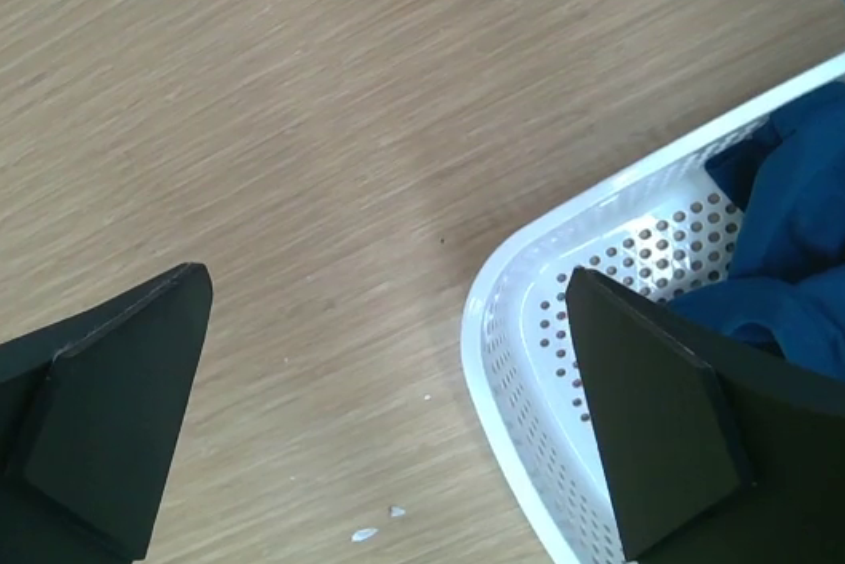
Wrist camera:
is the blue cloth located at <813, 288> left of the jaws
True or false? False
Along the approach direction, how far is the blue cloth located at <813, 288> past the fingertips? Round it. 0.09 m
